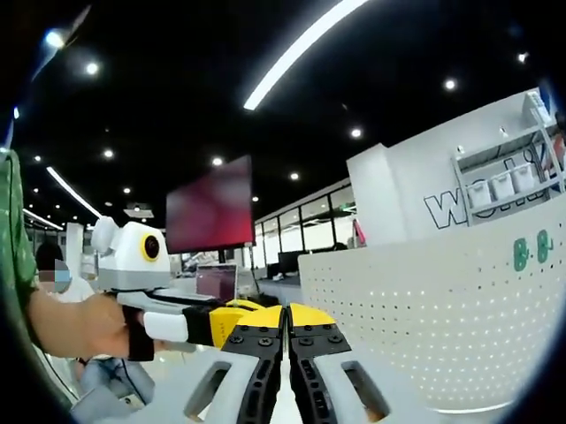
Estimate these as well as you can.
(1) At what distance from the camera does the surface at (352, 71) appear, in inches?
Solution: The depth is 64.2 inches.
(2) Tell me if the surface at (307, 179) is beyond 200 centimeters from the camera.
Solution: Yes.
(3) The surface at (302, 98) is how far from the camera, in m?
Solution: The camera is 2.147 meters from the surface at (302, 98).
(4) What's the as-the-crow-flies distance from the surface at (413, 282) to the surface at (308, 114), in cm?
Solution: 277.4 centimeters or so.
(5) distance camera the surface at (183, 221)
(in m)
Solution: The camera is 0.804 meters from the surface at (183, 221).
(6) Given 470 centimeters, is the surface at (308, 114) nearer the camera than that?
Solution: Yes.
